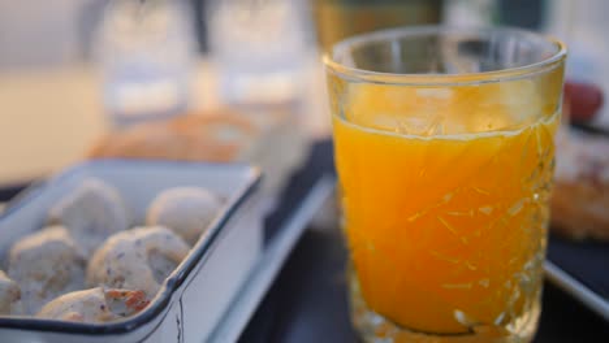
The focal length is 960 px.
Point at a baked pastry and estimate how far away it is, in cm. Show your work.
Location: (216, 142)
Opposite edges: (99, 142), (302, 142)
Size in the image = 302 − 99 = 203 px
Physical size ≈ 11.3 cm
Distance = focal length × physical size / size in the image = 960 × 11.3 / 203 = 53.4 cm
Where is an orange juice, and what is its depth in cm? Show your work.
Location: (445, 203)
Opposite edges: (435, 88), (461, 333)
Size in the image = √((461 − 435)² + (333 − 88)²) = 246 px
Physical size ≈ 8.8 cm
Distance = focal length × physical size / size in the image = 960 × 8.8 / 246 = 34.3 cm
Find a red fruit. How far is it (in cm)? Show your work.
Location: (583, 100)
Opposite edges: (575, 82), (590, 120)
Size in the image = √((590 − 575)² + (120 − 82)²) = 41 px
Physical size ≈ 2.1 cm
Distance = focal length × physical size / size in the image = 960 × 2.1 / 41 = 49.2 cm
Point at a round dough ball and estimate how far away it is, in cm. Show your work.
Location: (95, 305)
Opposite edges: (37, 315), (148, 302)
Size in the image = √((148 − 37)² + (315 − 302)²) = 112 px
Physical size ≈ 3.7 cm
Distance = focal length × physical size / size in the image = 960 × 3.7 / 112 = 31.7 cm
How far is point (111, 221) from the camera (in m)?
0.398
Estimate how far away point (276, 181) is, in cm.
54.1
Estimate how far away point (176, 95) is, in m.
0.689
